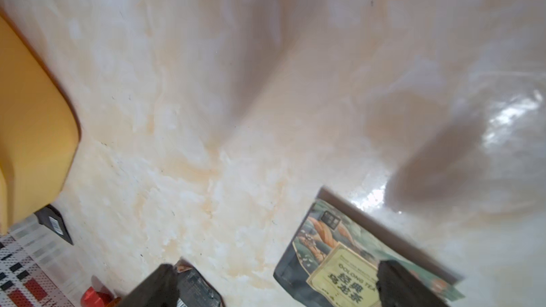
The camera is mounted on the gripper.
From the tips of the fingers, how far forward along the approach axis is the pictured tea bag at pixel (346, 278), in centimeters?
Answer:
3
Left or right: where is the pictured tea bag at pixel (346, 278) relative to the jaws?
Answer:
right
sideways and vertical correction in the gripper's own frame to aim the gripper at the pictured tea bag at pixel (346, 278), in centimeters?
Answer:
right: 4 / down: 4
